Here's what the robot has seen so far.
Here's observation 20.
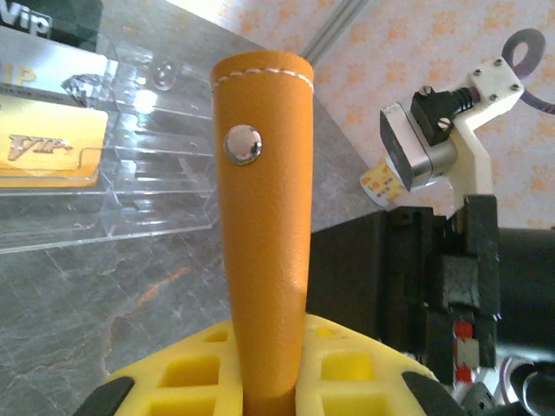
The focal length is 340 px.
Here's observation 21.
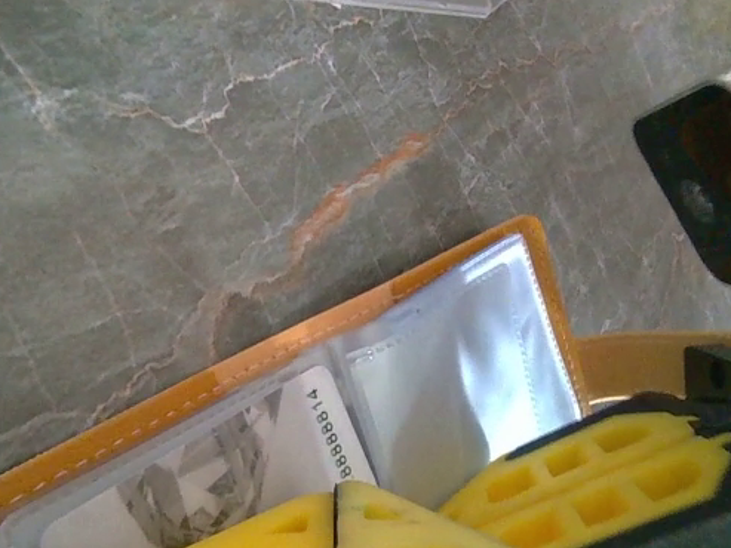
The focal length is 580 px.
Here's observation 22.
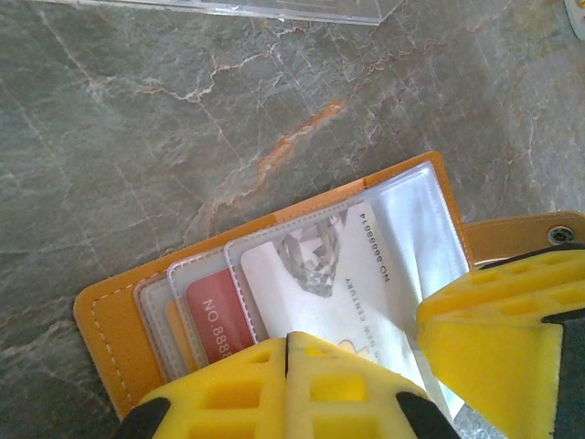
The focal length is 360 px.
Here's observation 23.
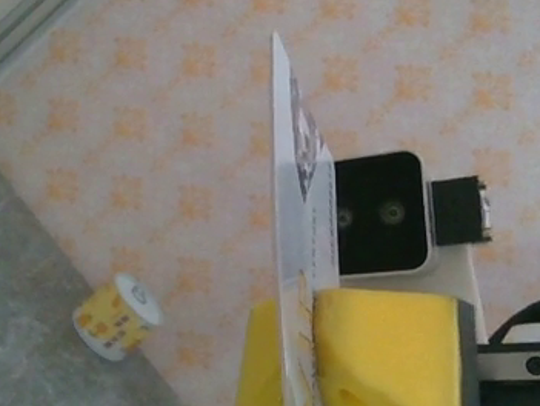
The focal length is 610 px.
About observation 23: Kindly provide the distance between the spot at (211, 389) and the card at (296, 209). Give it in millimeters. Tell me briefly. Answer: Just about 690 millimetres.
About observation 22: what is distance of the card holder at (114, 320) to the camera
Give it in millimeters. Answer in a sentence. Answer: Its depth is about 81 millimetres.
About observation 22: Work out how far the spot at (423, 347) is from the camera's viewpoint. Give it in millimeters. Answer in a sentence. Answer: I'd say 115 millimetres.
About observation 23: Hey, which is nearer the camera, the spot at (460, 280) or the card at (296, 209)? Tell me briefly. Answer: The card at (296, 209), I think.
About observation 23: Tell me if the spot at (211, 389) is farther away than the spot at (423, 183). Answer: Yes.
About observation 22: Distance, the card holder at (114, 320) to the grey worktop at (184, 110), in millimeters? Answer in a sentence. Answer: My estimate is 58 millimetres.
